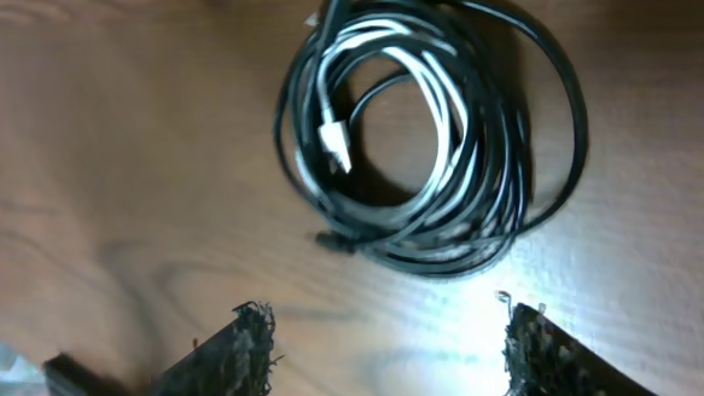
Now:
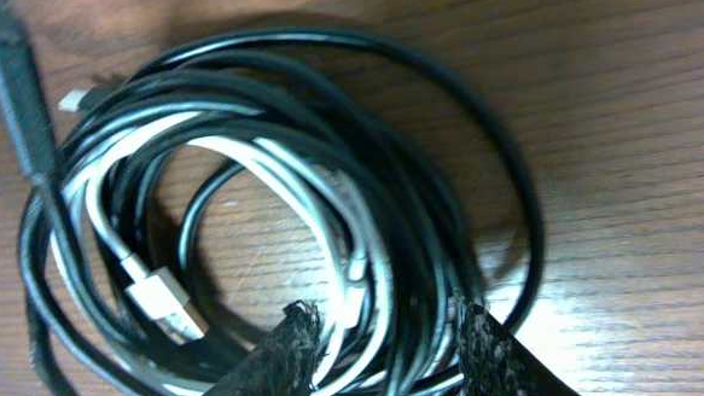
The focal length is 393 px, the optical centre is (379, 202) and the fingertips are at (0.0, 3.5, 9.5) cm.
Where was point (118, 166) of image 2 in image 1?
[341, 53]
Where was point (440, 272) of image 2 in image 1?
[504, 182]
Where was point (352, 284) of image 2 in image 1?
[450, 165]
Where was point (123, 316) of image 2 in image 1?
[310, 144]
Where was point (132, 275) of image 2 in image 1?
[325, 119]
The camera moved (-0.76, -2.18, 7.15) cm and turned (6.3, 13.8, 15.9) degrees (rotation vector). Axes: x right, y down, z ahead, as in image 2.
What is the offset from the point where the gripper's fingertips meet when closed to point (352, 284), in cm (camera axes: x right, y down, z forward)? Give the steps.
Match in image 1: (450, 165)
Lens distortion: small
With the camera's turn undone = (450, 165) rotated by (-6.3, -13.8, -15.9) degrees = (349, 203)
Shift in y = 203 - 284 = -81 px
Pixels from centre = 203 - 202 = 1 px
Depth = (focal length · move down - pixels from centre · move ahead) / shift = (393 · (-2.18) - 1 · 7.15) / (-81) = (-856.74 - 7.15) / (-81) = -863.89 / (-81) = 10.7 cm
Right of the camera = (x - centre x) · depth / focal length = (352 - 379) · 10.7 / 393 = -0.7 cm
Down from the camera = (y - centre y) · depth / focal length = (284 - 202) · 10.7 / 393 = 2.2 cm
Offset = (right, down, depth) - fingertips = (-0.7, 2.2, 10.7) - (0.0, 3.5, 9.5) = (-0.7, -1.3, 1.2) cm
Would closing now pinch that exact spot? no
